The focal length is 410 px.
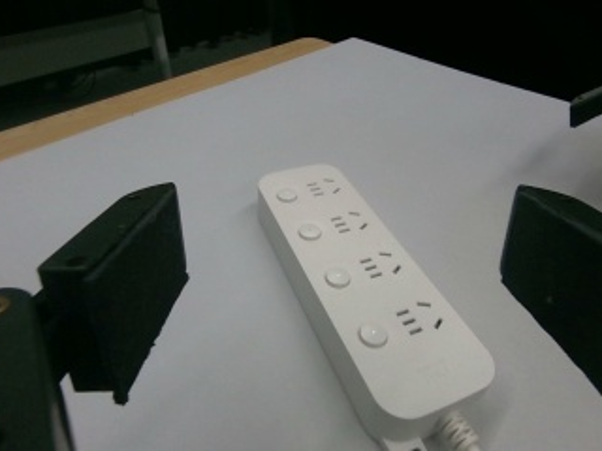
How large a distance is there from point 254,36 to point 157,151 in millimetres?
2407

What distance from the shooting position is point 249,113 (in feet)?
1.521

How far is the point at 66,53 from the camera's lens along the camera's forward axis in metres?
1.542

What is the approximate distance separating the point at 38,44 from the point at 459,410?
1782 mm

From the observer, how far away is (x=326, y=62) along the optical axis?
0.596 m

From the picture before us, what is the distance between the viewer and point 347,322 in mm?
216

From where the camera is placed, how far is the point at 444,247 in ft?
1.003

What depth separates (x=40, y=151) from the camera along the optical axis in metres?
0.397

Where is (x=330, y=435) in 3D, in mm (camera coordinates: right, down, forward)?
(15, 105, 203)

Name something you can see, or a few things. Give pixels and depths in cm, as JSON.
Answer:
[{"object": "buttons", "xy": [337, 277], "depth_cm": 23.8}]

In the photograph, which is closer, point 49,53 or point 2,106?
point 49,53

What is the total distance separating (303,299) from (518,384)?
0.429ft

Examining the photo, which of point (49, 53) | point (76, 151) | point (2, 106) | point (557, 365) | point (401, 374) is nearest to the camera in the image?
point (401, 374)

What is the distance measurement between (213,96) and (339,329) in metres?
0.373

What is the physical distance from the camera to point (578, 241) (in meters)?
0.078

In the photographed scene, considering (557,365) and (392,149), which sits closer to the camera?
(557,365)

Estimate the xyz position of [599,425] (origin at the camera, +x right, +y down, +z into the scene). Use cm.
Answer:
(15.5, 10.4, 20.5)

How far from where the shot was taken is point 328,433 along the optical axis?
0.667ft
